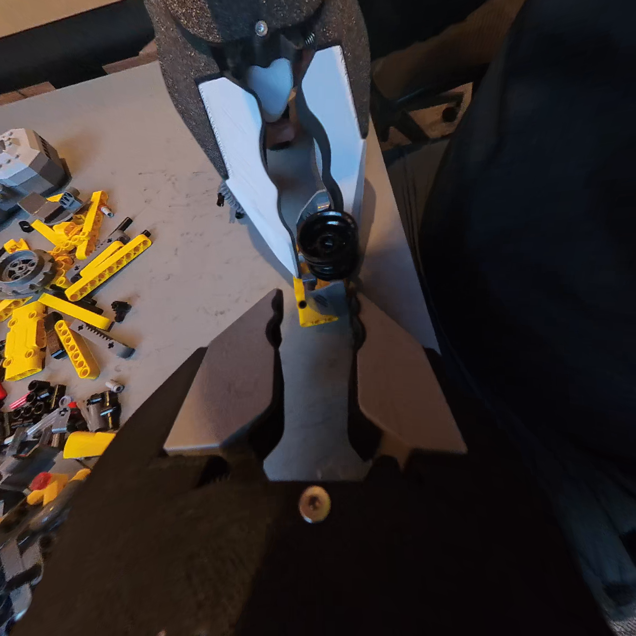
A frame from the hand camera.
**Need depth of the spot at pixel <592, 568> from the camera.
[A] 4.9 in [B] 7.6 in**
B

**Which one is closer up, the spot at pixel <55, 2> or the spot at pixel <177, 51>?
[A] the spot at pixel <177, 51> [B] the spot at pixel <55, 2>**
A

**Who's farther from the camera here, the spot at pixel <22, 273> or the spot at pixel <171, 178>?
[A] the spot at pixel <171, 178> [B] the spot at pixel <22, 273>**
A

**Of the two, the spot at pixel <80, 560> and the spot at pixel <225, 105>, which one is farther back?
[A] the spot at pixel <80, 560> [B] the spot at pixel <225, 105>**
B

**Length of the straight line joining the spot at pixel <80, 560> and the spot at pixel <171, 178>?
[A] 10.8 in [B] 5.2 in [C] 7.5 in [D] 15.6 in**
A

